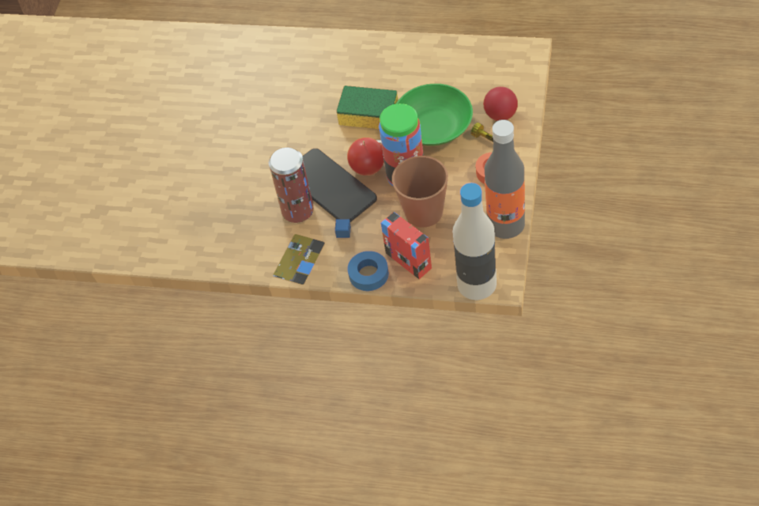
The picture puts the cube located at 342,228 at a depth of 2.09 m.
The picture puts the cup located at 421,184 at a depth of 2.12 m.
The picture puts the bolt located at 480,132 at a depth of 2.19 m.
